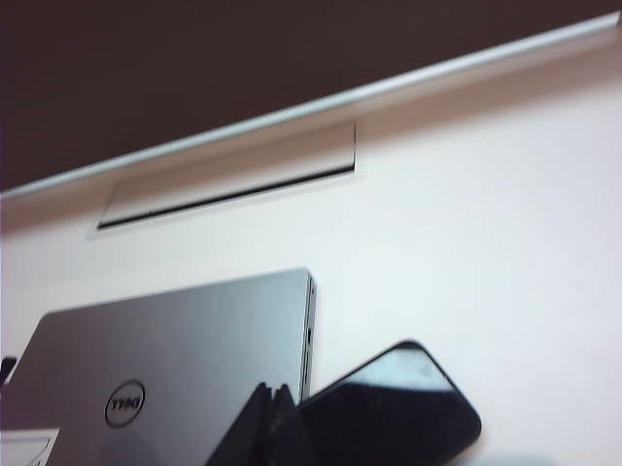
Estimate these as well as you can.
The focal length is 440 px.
[request] Check which of pixel (97, 321) and pixel (364, 379) is farther from the camera. Answer in JSON.
[reply] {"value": "pixel (97, 321)"}
[request] I need the actual distance from pixel (492, 433) to pixel (364, 379), not the on-screen one. (Unit: inches) Answer in JSON.
[reply] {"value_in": 3}
[request] Pixel (59, 286) from the glossy black phone at (393, 407), distance (inches)? Answer in JSON.
[reply] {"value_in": 18}
[request] Now determine: pixel (59, 286) or the glossy black phone at (393, 407), which is farther from the camera? Answer in JSON.
[reply] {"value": "pixel (59, 286)"}
[request] Looking at this photo, would you say pixel (67, 204) is nearer to the camera than pixel (492, 433)? Answer in JSON.
[reply] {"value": false}
[request] How far into the scene is pixel (2, 186), counting from the camera (inches)? Answer in JSON.
[reply] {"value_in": 29}
[request] How far is pixel (67, 204) to pixel (97, 321) (inches)? Answer in JSON.
[reply] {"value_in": 12}
[request] Give me the range from the camera to pixel (8, 343). (Unit: inches) Answer in JSON.
[reply] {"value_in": 21}
